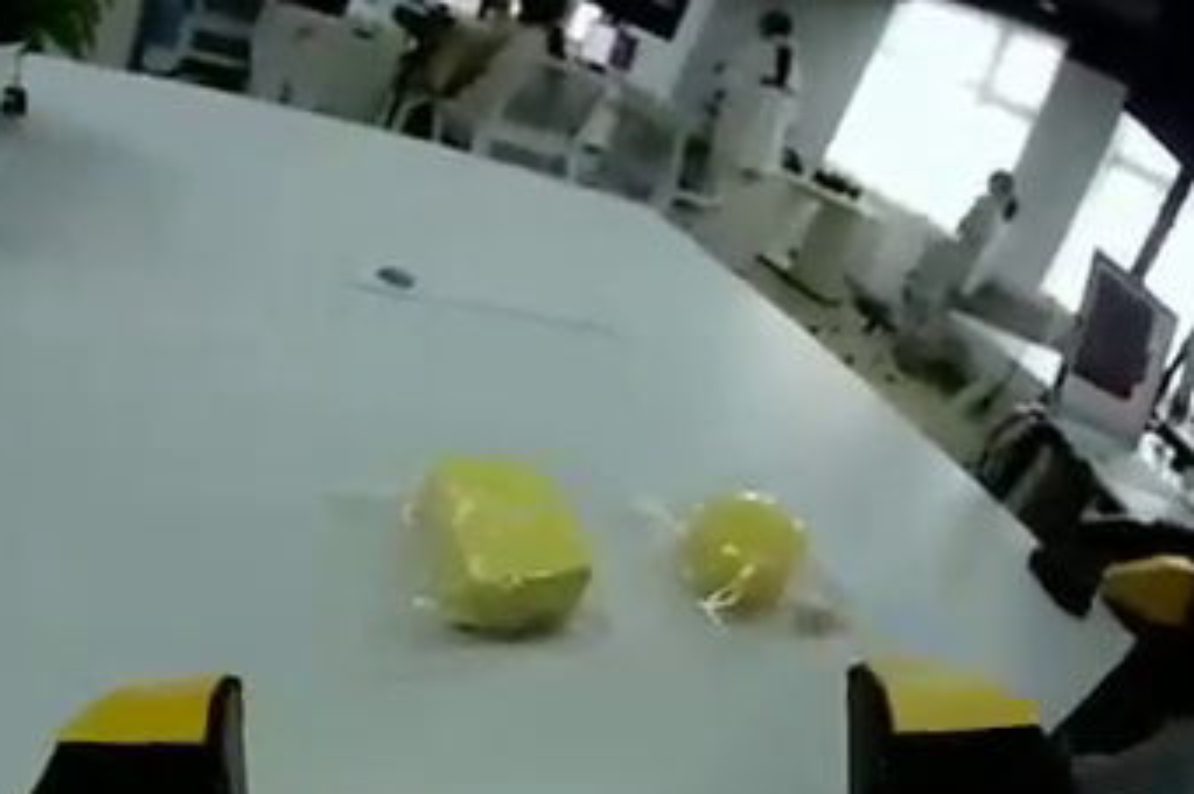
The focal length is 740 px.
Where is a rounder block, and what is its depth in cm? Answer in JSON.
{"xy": [744, 547], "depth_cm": 44.8}
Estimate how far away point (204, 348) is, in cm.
46.9
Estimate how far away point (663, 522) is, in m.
0.508
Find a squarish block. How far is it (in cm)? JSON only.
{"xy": [502, 547], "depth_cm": 35.9}
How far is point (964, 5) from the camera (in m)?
4.656
